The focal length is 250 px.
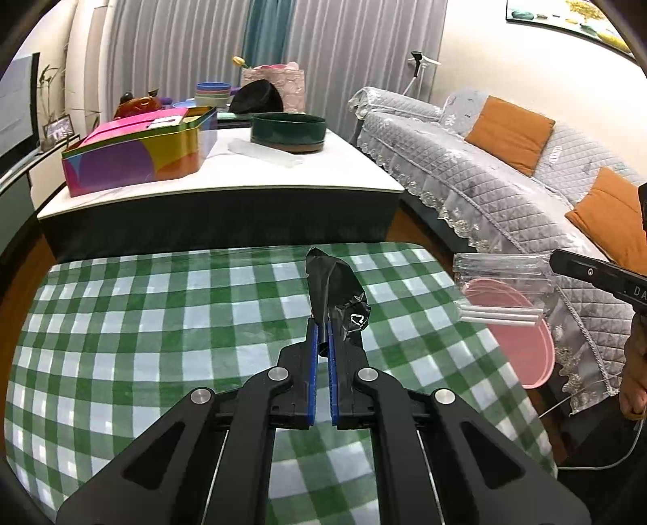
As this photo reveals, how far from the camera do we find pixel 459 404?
6.0cm

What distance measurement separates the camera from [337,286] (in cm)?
14.1

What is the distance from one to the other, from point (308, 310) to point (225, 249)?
14.9 cm

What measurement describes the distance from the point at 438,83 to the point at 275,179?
2.39 metres

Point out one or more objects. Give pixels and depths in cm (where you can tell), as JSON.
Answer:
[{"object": "green-checked desk", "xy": [162, 307], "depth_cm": 24.5}, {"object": "crumpled black wrapper", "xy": [338, 295], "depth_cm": 14.0}, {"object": "clear plastic packet", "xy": [502, 283]}]

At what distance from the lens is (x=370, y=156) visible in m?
1.45

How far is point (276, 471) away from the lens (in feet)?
0.48

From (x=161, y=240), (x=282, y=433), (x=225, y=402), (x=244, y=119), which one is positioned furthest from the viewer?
(x=244, y=119)

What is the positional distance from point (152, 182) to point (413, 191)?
1.06 meters

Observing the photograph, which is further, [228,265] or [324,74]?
[324,74]

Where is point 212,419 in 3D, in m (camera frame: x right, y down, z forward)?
(-0.034, 0.047, 0.059)

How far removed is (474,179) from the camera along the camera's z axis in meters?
0.73

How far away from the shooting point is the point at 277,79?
0.62 m

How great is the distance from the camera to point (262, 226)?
0.32m

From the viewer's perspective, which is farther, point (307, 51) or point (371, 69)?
point (371, 69)

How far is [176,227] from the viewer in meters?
0.28

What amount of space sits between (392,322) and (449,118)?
6.178 ft

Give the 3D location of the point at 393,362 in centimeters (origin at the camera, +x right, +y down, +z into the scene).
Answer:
(7.4, 10.5, 24.3)
